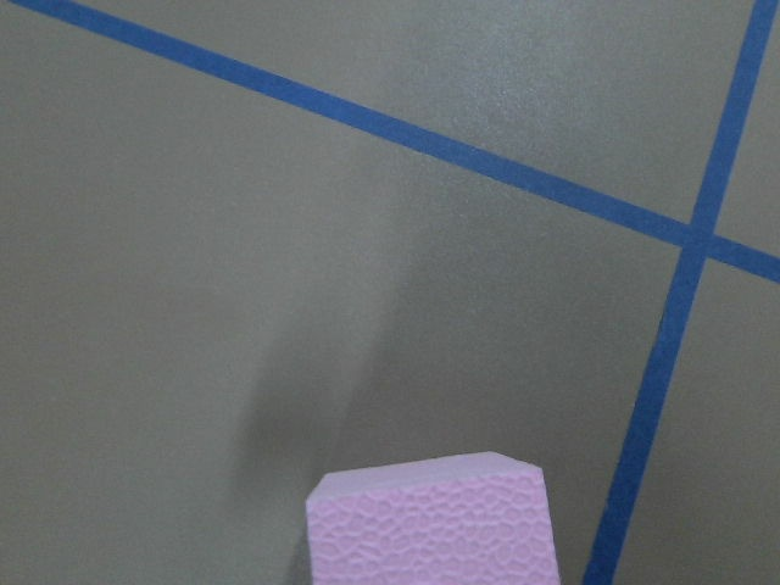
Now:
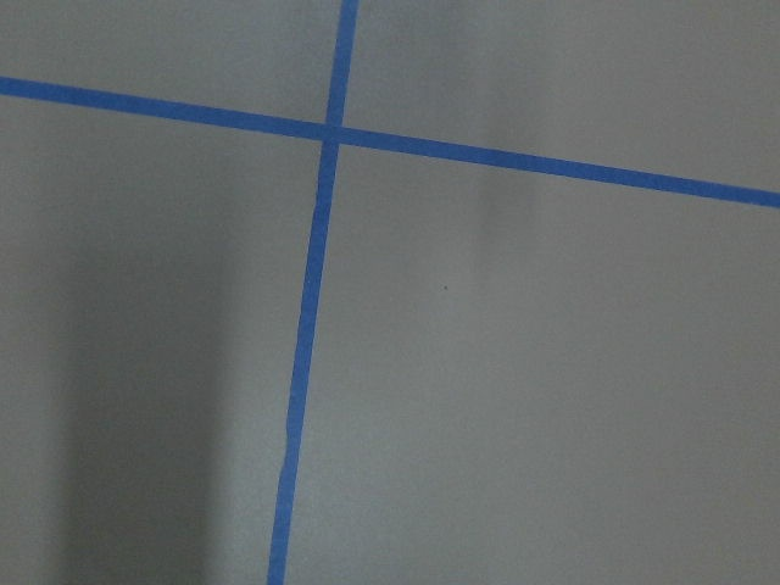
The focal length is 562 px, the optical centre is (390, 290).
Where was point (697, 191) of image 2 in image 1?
out of view
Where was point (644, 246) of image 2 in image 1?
out of view
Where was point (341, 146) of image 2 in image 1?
[708, 261]
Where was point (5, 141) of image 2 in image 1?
[248, 149]
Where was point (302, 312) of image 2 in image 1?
[609, 505]
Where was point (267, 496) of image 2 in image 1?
out of view
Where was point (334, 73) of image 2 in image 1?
[717, 160]
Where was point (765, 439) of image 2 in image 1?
out of view
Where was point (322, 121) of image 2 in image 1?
[687, 220]
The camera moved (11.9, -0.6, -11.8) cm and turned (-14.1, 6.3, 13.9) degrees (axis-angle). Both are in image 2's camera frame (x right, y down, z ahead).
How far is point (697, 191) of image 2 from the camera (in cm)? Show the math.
In image 1: out of view, so can't triangulate
Estimated depth ~ 36.8 cm
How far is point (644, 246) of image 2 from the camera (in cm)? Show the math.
In image 1: out of view, so can't triangulate
Estimated depth ~ 36.5 cm
